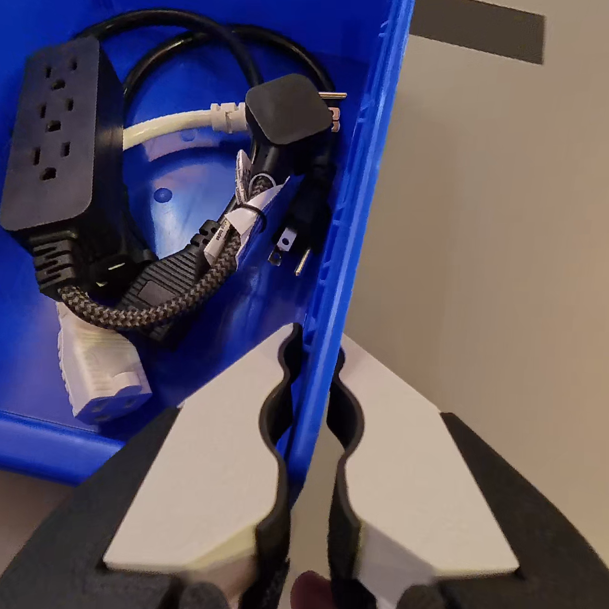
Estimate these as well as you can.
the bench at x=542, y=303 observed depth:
0.228 meters
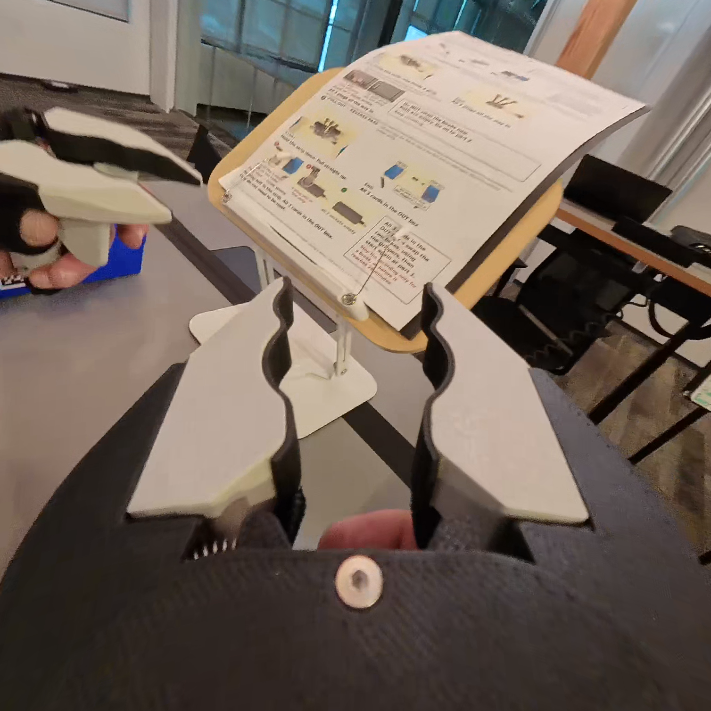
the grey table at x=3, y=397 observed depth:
0.353 meters
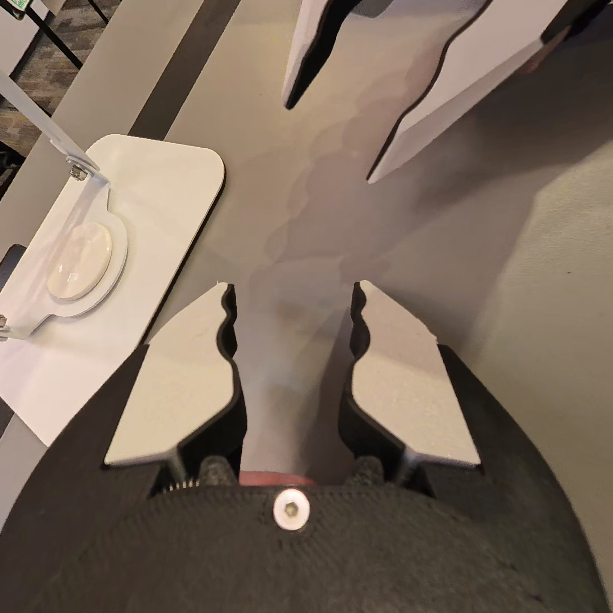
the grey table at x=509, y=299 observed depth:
0.133 meters
